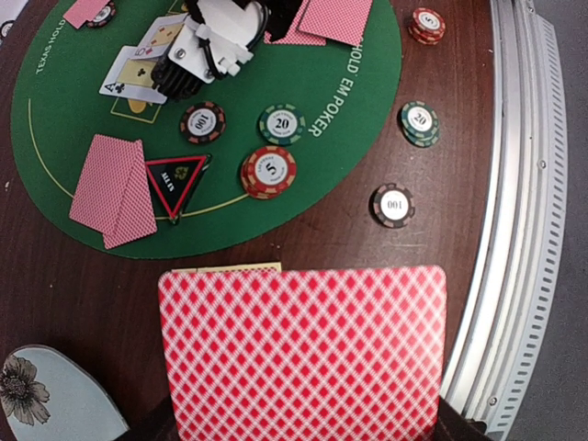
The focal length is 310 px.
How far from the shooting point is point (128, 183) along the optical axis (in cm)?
24.8

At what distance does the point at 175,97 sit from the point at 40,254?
23.1 centimetres

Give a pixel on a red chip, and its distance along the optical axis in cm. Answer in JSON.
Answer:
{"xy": [427, 24], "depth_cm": 27.2}

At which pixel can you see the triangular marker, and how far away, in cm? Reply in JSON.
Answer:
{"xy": [175, 182], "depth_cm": 24.8}

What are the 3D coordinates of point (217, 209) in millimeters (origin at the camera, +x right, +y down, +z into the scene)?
(-73, -17, 259)

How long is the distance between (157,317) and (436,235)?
0.268 m

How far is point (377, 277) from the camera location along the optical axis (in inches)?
2.42

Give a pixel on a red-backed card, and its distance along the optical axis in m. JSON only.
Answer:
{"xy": [303, 353], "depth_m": 0.059}

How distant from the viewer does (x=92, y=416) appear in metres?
0.228

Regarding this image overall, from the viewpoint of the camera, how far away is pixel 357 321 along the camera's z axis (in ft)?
0.197

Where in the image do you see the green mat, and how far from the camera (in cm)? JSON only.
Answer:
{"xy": [74, 110], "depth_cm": 25.6}

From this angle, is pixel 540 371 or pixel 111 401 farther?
pixel 540 371

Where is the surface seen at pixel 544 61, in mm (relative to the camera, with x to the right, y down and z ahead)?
(342, -238, 298)

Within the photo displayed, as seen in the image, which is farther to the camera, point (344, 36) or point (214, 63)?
point (344, 36)

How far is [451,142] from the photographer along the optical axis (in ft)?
0.917

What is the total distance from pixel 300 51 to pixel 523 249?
1.020 feet

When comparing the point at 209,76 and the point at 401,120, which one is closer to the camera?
the point at 209,76

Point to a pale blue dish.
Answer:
(55, 404)

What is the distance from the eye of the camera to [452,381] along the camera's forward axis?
263 millimetres

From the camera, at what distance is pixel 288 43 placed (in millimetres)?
274

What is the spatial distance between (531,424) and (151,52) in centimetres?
62.2

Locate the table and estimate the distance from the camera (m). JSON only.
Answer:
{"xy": [331, 234], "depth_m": 0.266}

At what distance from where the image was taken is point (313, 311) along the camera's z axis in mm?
60
